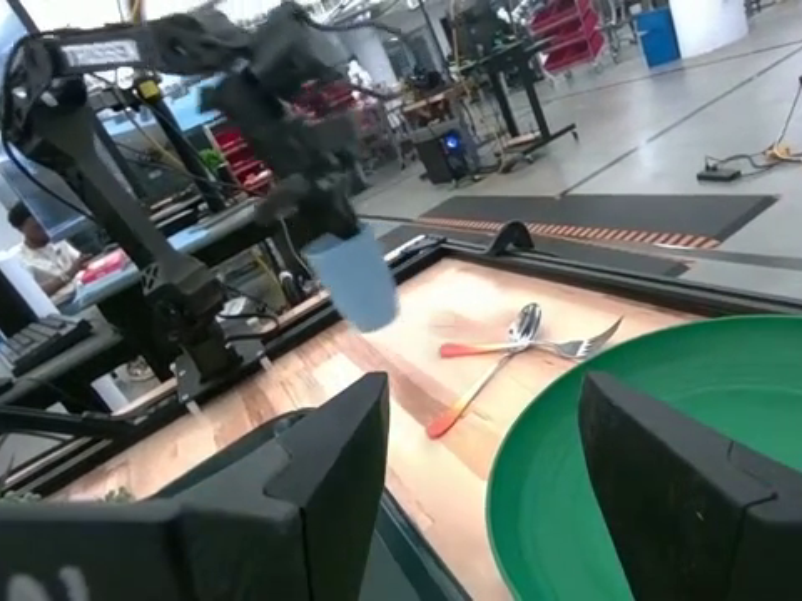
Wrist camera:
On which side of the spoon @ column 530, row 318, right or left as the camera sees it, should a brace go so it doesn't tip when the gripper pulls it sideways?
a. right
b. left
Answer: b
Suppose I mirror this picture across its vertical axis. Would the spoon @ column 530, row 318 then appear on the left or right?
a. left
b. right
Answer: a
